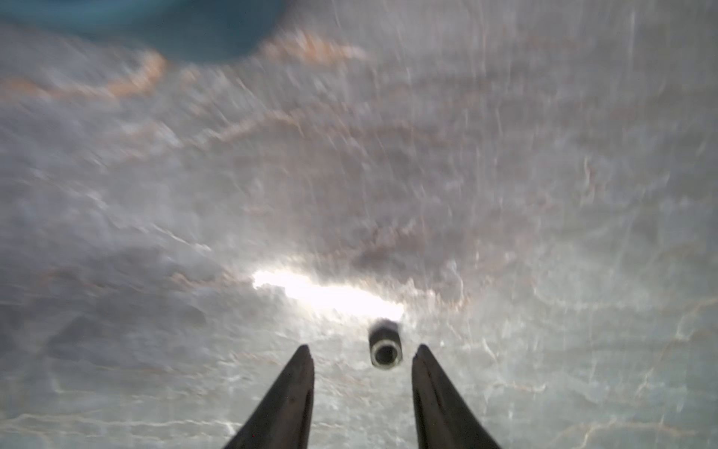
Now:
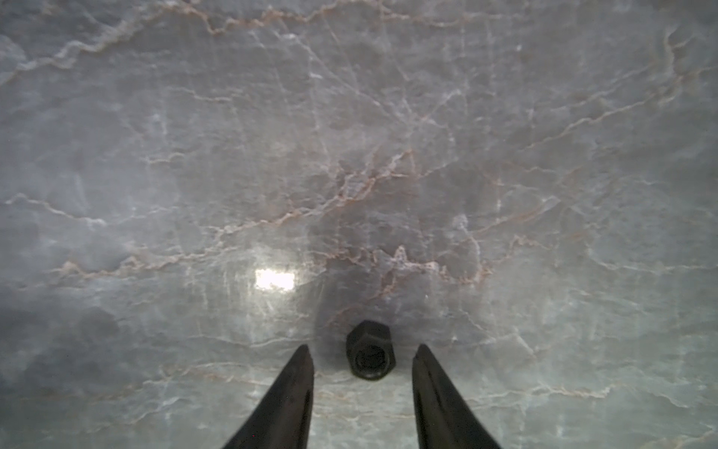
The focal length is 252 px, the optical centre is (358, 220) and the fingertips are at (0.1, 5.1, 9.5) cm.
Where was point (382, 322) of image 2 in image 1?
[394, 329]
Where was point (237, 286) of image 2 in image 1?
[296, 298]
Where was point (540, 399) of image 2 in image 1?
[498, 391]
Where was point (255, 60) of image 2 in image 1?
[328, 153]
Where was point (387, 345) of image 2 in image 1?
[397, 346]
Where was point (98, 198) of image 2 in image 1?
[208, 231]
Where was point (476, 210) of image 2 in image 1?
[462, 258]
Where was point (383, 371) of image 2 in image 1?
[392, 364]
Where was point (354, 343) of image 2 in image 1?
[373, 343]
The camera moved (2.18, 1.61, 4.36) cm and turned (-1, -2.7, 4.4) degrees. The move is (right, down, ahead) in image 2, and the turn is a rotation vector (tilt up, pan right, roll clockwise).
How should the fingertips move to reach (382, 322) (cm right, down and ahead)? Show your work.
Same point in image 1: (394, 329)
Lens distortion: small
Corrected for the turn = (394, 329) rotated by (1, 2.7, -4.4) degrees = (414, 321)
Shift in x = 414 - 382 = 32 px
Pixels from centre = 414 - 358 = 56 px
Depth = (focal length × move right - pixels from centre × move ahead) / shift = (252 × 2.18 - 56 × 4.36) / 32 = (549.36 - 244.16) / 32 = 305.2 / 32 = 9.5 cm
Right of the camera ≈ 0.9 cm
Down from the camera ≈ 3.6 cm
Offset = (right, down, depth) - fingertips = (0.9, 3.6, 9.5) - (0.1, 5.1, 9.5) = (0.8, -1.5, 0.0) cm
Between the fingers? maybe
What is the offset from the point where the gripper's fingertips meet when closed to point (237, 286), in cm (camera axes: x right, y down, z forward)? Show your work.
Same point in image 1: (296, 298)
Lens distortion: small
Corrected for the turn = (296, 298) rotated by (1, 2.7, -4.4) degrees = (315, 296)
Shift in x = 315 - 237 = 78 px
Pixels from centre = 315 - 358 = -43 px
Depth = (focal length × move right - pixels from centre × move ahead) / shift = (252 × 2.18 - (-43) × 4.36) / 78 = (549.36 - (-187.48)) / 78 = 736.84 / 78 = 9.4 cm
Right of the camera ≈ -4.6 cm
Down from the camera ≈ 2.3 cm
Offset = (right, down, depth) - fingertips = (-4.6, 2.3, 9.4) - (0.1, 5.1, 9.5) = (-4.7, -2.8, -0.1) cm
Between the fingers? no
